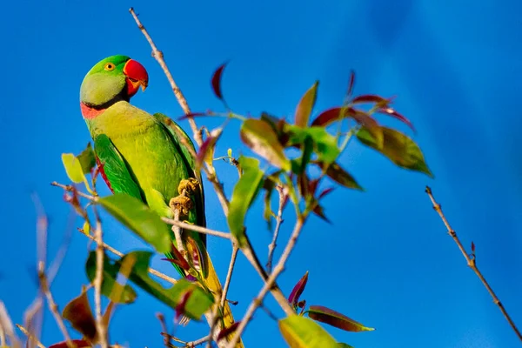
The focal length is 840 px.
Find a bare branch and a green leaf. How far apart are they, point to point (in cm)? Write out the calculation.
Bare branch: at (169, 77), depth ≈ 89.8 cm
Green leaf: at (168, 293), depth ≈ 82.6 cm
Offset in the image plane ≈ 22.0 cm
Depth offset = 89.8 − 82.6 = 7.2 cm
Straight-line distance = √(offset in the image plane² + depth offset²) = √(22.0² + 7.2²) = 23.1 cm
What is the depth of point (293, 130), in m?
0.76
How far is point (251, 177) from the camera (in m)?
0.79
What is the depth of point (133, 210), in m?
0.78
